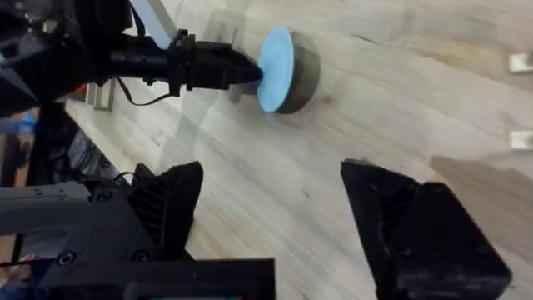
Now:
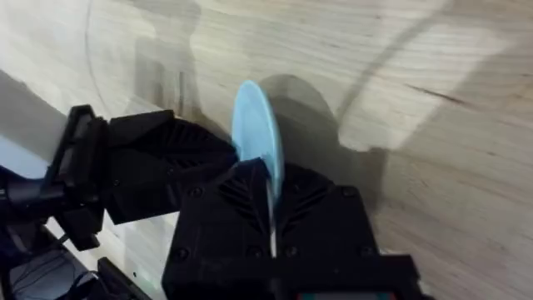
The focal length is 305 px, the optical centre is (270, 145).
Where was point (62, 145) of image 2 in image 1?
[173, 37]
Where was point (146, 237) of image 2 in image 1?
[181, 142]
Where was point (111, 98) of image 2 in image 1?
hidden
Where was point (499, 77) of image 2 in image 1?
[390, 30]
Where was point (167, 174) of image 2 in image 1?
[222, 63]
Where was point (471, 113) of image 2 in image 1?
[378, 48]
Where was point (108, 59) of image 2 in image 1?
[190, 20]
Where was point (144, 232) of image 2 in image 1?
[181, 138]
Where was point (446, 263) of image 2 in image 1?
[359, 130]
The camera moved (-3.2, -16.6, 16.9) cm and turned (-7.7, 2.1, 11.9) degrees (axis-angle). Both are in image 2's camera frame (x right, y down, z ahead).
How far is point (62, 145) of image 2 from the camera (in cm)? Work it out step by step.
Same point in image 1: (173, 37)
Lens distortion: small
Without the rotation = (173, 37) rotated by (7.7, -2.1, -11.9) degrees = (129, 12)
Parallax in y = 12 - 145 = -133 px
Pixels from centre = 12 - 145 = -133 px
Depth = (focal length * move down - pixels from centre * move ahead) / parallax = (305 * (-16.6) - (-133) * 16.9) / (-133) = (-5063 - (-2247.7)) / (-133) = -2815.3 / (-133) = 21.2 cm
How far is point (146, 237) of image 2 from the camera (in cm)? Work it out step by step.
Same point in image 1: (181, 142)
Lens distortion: small
Without the rotation = (181, 142) rotated by (7.7, -2.1, -11.9) degrees = (165, 121)
Parallax in y = 121 - 237 = -116 px
Pixels from centre = 121 - 145 = -24 px
Depth = (focal length * move down - pixels from centre * move ahead) / parallax = (305 * (-16.6) - (-24) * 16.9) / (-116) = (-5063 - (-405.6)) / (-116) = -4657.4 / (-116) = 40.1 cm
